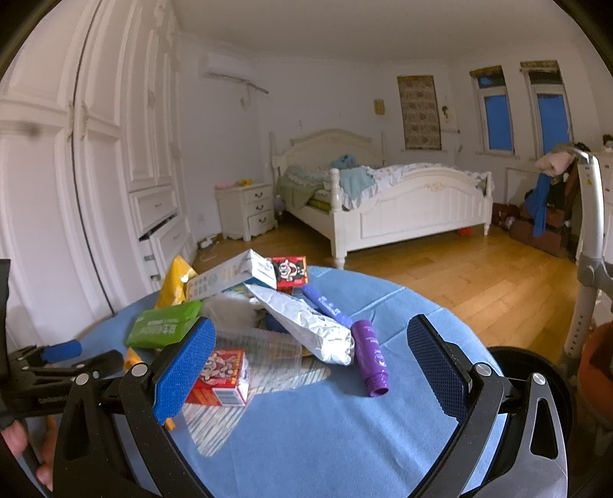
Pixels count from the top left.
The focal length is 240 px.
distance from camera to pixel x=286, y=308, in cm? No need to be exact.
Approximately 20 centimetres.

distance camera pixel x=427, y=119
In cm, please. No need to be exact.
Approximately 313 centimetres.

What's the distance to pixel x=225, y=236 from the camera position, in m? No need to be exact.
Approximately 2.69 metres.

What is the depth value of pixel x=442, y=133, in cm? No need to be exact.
Approximately 309 centimetres.

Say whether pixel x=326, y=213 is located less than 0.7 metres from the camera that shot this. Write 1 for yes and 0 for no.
0

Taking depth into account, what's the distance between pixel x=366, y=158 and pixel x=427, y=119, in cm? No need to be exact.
Approximately 135 centimetres.

